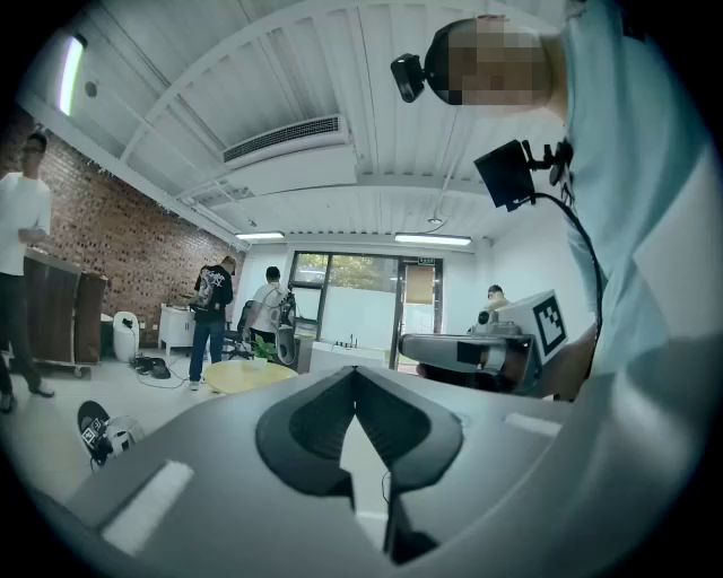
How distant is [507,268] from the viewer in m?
2.487

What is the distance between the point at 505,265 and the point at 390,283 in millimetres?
2357

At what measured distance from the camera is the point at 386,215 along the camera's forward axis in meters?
2.884

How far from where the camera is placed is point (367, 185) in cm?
199.7

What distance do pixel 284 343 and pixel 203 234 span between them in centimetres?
325.9

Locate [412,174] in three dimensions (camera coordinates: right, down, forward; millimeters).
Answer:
(677, -1449, 1911)

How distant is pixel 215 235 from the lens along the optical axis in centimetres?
319.7

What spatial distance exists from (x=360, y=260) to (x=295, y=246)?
1729mm

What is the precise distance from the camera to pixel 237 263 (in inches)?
158.11

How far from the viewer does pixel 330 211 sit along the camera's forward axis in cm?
294.9

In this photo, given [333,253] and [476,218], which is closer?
[476,218]

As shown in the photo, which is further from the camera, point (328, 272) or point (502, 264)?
point (328, 272)

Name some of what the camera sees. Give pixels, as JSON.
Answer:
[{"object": "ceiling", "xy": [338, 92]}]

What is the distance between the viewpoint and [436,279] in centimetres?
365.4

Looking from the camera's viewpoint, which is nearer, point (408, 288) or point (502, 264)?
point (502, 264)

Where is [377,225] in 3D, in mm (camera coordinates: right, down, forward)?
(352, -1226, 3249)

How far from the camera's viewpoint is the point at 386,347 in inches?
139.35

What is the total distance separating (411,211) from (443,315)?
86.63 inches
